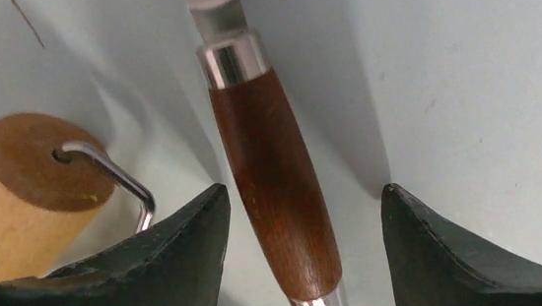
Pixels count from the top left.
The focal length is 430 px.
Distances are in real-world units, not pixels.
- Q: distance between the spot at x=85, y=250 and the spot at x=488, y=274?
- 0.158 metres
- Does the spot at x=421, y=78 appear closer to the camera than the spot at x=85, y=250 in this picture? True or false?
- True
- which is nearer, the spot at x=427, y=232 or the spot at x=488, y=274
- The spot at x=488, y=274
- Between the spot at x=421, y=78 and the spot at x=207, y=257, how far is it?
- 0.083 metres
- Estimate how far from the lens the spot at x=207, y=257 is.
- 0.118 metres
- Quick one: depth of the spot at x=80, y=182?
- 0.135 metres
